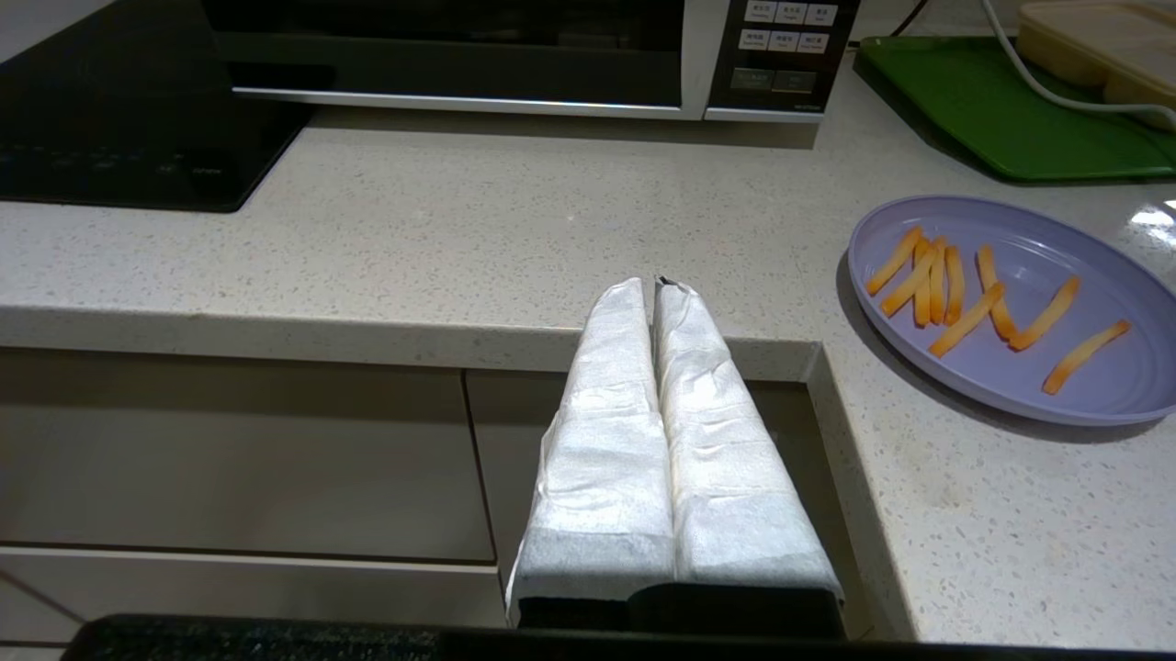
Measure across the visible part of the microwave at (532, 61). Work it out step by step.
Actual size ≈ 47.6 cm
Endpoints: (223, 61), (839, 61)
Size in pixels = 839 - 223 = 616 px
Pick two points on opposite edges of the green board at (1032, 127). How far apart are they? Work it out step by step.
Actual size ≈ 28.8 cm
Endpoints: (867, 39), (1128, 178)
Size in pixels = √((1128 - 867)² + (178 - 39)²) = 296 px
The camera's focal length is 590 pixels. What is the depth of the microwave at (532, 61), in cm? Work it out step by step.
Depth = focal length · actual size / size in pixels = 590 · 47.6 / 616 = 45.6 cm
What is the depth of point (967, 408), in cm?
31.8
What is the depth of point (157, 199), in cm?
42.2
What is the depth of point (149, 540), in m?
0.612
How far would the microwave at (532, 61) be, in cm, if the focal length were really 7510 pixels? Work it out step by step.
Depth = focal length · actual size / size in pixels = 7510 · 47.6 / 616 = 580.3 cm
